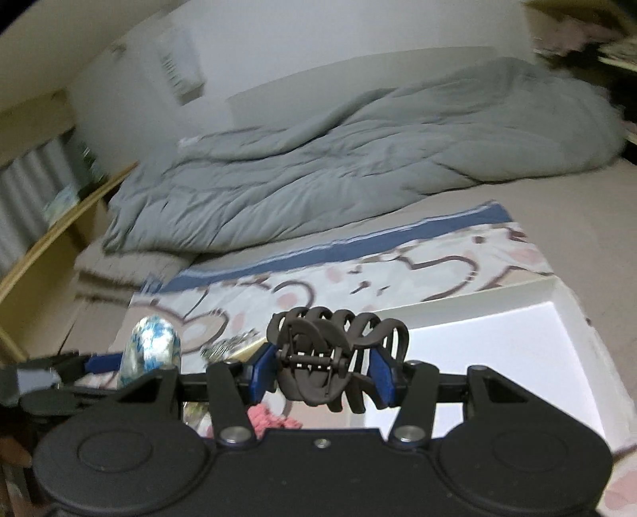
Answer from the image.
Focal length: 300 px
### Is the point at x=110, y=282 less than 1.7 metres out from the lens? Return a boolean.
true

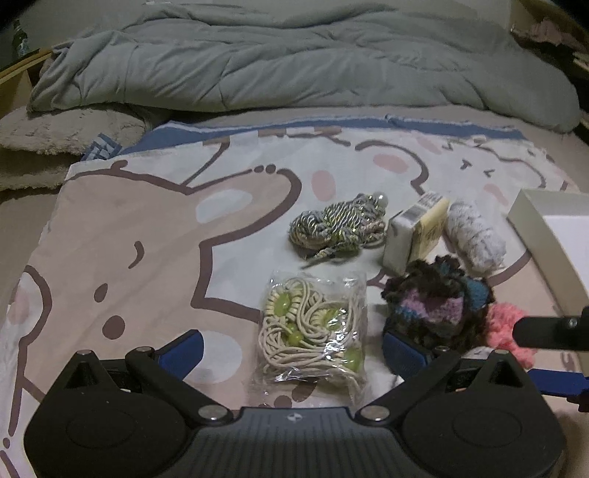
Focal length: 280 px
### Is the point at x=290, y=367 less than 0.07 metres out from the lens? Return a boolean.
false

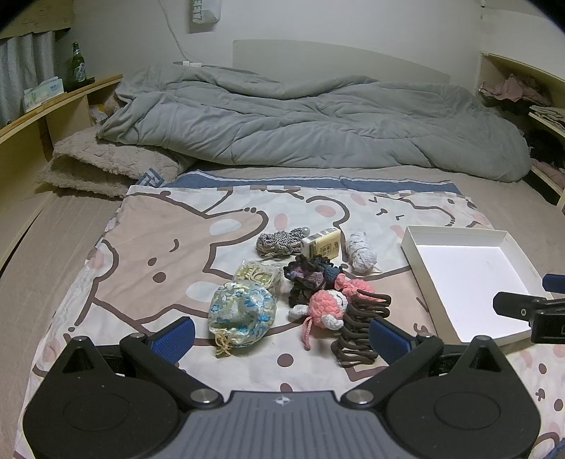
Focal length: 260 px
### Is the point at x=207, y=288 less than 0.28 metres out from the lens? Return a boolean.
false

